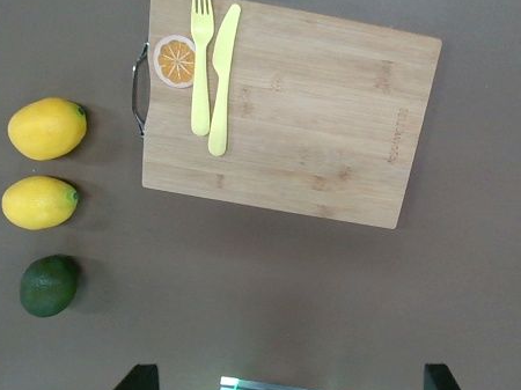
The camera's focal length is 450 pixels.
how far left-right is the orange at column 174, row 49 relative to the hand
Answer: Just about 15.4 centimetres left.
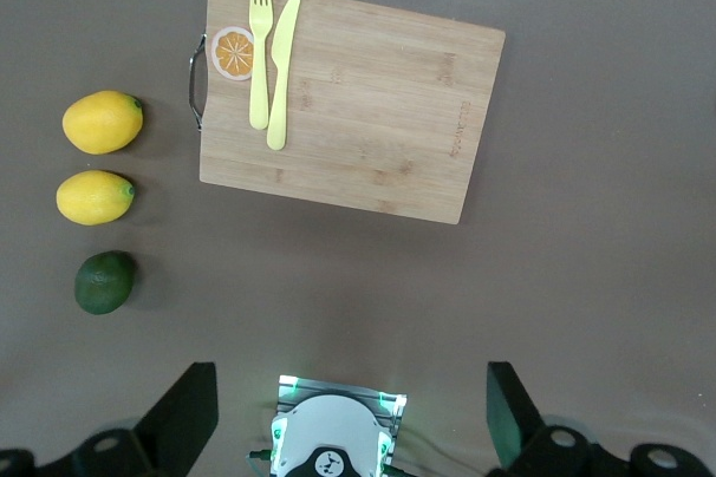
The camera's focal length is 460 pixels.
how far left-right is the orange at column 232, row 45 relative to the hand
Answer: Just about 15.5 centimetres left.
